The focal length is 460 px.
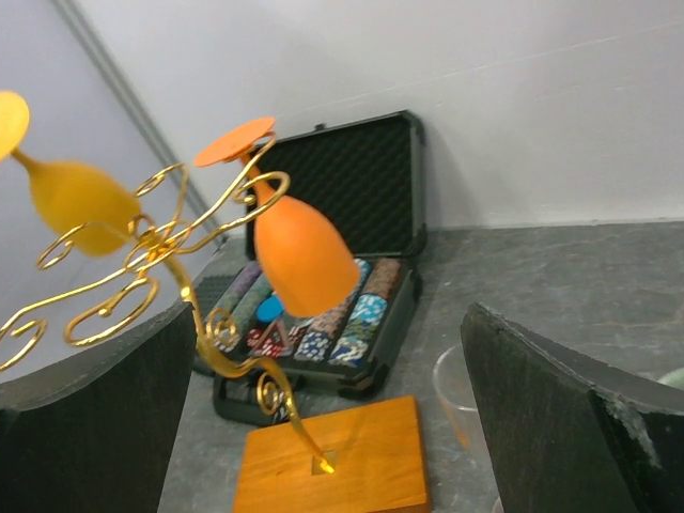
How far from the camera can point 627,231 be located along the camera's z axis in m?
0.605

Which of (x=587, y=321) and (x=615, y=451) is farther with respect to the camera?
(x=587, y=321)

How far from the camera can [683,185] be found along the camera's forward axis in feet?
1.918

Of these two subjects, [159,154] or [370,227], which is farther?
[159,154]

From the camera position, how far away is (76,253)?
0.848m

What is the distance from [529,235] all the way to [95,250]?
56.3 cm

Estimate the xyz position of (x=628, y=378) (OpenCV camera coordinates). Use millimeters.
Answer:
(53, 23, 86)

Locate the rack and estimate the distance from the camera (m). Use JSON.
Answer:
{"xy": [159, 246], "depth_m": 0.331}

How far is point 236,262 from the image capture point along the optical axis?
95.1 cm

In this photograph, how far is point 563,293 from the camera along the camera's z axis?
1.864ft

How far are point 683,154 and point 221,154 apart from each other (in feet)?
1.792

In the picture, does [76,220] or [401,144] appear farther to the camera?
[401,144]

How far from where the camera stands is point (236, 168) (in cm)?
94.2

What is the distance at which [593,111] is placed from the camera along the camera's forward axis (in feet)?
1.887

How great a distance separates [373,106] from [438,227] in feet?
0.732

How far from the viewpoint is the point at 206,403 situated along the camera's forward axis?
0.659 metres

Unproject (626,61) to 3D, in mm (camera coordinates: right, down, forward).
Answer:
(323, -221, 526)

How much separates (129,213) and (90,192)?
0.048 m
